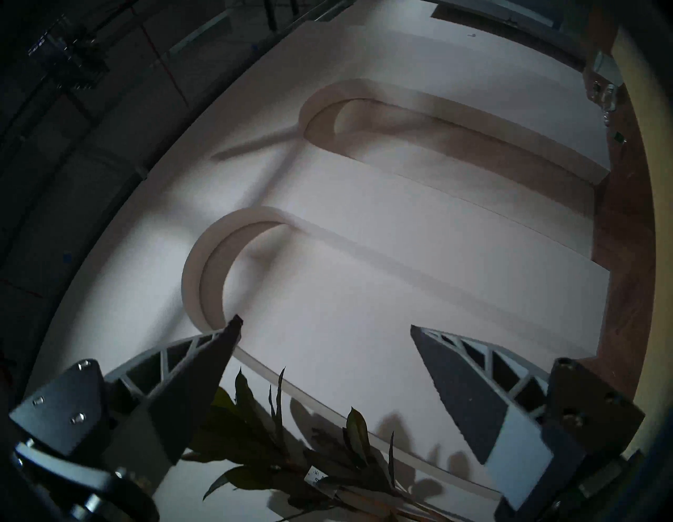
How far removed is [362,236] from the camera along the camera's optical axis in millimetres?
1349

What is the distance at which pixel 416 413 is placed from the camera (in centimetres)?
118.1

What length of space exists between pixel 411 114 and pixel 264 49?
63.14 inches

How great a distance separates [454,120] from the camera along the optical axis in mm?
1760

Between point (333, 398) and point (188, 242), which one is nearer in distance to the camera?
point (333, 398)

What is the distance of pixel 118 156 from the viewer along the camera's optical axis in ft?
5.912

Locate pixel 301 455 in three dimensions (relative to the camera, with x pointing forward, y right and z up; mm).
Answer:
(975, -120, -819)

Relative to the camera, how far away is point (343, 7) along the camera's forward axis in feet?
8.990

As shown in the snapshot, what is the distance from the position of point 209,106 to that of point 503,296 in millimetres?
2467

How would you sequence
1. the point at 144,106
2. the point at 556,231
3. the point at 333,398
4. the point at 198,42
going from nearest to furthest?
the point at 333,398 < the point at 556,231 < the point at 144,106 < the point at 198,42

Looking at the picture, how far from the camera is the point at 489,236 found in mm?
1261

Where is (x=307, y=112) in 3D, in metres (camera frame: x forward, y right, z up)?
(1.864, -0.177, 1.110)

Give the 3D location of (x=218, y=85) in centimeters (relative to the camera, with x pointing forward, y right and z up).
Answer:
(203.5, -98.4, 151.6)

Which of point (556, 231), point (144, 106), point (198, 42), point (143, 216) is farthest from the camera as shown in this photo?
point (198, 42)

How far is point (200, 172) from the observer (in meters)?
1.665

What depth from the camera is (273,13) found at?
69.95 inches

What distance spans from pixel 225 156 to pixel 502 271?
5.978 ft

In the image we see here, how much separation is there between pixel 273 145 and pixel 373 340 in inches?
54.19

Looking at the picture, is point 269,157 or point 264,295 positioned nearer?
point 264,295

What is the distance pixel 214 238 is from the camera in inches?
61.73

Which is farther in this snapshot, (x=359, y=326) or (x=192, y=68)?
(x=192, y=68)

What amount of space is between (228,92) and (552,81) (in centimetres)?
276.1

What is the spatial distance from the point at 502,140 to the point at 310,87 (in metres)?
1.500
